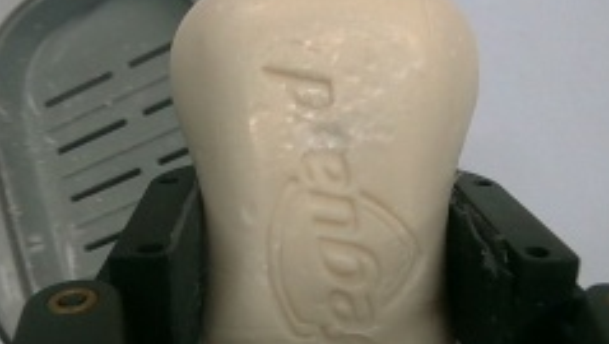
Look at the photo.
### Looking at this photo, is the spot at (289,189) farther from the camera than the spot at (26,256)?
no

### Could you estimate how far the spot at (146,164) is from the camera? A rough figure will do.
~6 inches

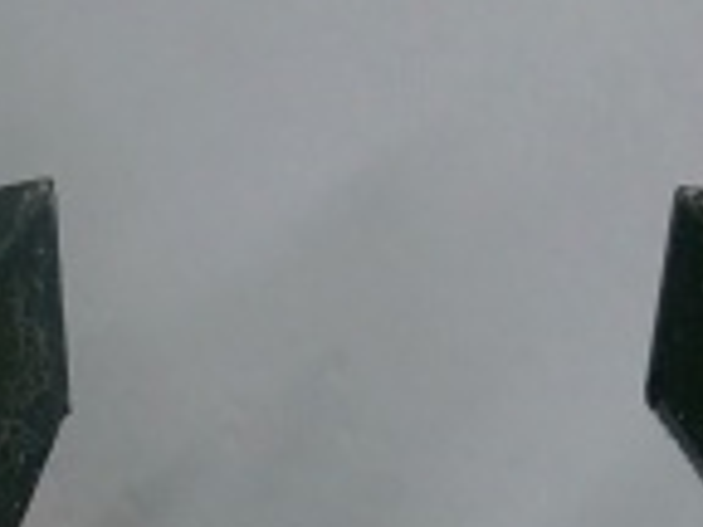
### Looking at this photo, is the spot at (461,70) farther from the camera than the spot at (148,324)?
yes

### Could you estimate how far the spot at (285,314) is from the camera? A rough figure will do.
~6 inches

